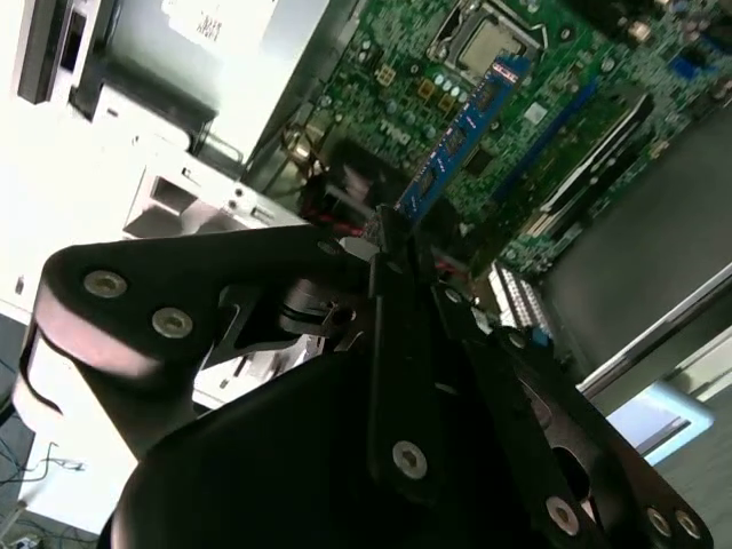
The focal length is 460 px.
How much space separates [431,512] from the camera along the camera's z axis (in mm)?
67

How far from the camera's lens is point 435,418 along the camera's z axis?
7.6cm

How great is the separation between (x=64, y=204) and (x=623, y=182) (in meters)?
0.49

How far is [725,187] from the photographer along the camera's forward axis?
28.0 cm

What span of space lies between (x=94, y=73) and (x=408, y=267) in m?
0.17

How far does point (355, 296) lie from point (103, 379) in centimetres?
5.9

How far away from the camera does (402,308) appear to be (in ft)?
0.34

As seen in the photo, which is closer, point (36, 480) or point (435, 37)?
point (435, 37)

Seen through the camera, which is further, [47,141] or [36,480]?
[36,480]

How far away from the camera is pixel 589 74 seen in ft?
1.06

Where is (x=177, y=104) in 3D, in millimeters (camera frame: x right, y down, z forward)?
(-87, -78, 210)

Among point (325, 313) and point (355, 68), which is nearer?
point (325, 313)

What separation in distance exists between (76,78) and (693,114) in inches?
15.45

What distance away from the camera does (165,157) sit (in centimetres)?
21.5

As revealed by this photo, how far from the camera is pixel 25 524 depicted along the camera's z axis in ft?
7.28

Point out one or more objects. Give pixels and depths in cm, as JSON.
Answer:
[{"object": "green motherboard", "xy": [549, 68], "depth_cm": 32.3}]

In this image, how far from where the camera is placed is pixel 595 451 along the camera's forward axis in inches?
3.81

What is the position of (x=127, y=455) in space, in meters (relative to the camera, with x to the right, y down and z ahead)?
(-0.035, 0.028, 0.067)
